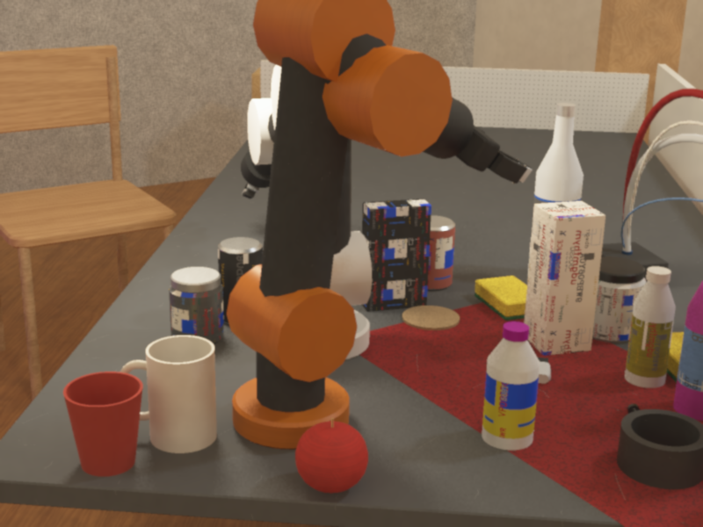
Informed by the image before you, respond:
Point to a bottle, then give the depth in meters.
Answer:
(510,390), 1.187 meters

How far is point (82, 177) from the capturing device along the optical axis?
446.9 centimetres

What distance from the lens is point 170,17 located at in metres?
4.462

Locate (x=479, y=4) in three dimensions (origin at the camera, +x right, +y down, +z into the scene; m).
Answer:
(0.659, -1.334, 5.294)

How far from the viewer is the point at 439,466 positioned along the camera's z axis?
1.175 metres

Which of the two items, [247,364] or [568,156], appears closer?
[247,364]

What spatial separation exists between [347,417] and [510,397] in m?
0.200

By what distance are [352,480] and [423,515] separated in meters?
0.084

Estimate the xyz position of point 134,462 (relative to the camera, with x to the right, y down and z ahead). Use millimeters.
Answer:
(-247, 227, 1169)

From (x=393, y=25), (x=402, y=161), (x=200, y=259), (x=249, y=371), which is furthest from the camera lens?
(x=402, y=161)

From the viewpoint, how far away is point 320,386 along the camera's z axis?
4.032ft

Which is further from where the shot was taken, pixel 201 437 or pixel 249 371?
pixel 249 371

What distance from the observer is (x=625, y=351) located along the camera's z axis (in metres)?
1.482

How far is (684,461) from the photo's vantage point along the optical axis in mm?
1128

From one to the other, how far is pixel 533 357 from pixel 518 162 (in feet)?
0.821

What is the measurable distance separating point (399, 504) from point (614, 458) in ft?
0.905

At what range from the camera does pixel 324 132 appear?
3.676 ft

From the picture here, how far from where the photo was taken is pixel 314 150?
1.124 meters
